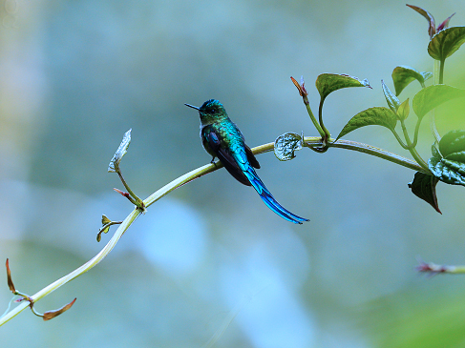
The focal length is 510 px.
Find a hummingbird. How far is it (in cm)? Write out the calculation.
Pixel: (235, 153)
Edge pixels: (186, 103), (295, 223)
Apparent size = √((295 - 186)² + (223 - 103)²) = 162 px
True size ≈ 15.5 cm
Distance from the camera = focal length · true size / apparent size = 510 · 15.5 / 162 = 48.8 cm
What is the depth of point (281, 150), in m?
0.345
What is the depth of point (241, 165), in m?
0.447
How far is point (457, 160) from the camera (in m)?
0.311
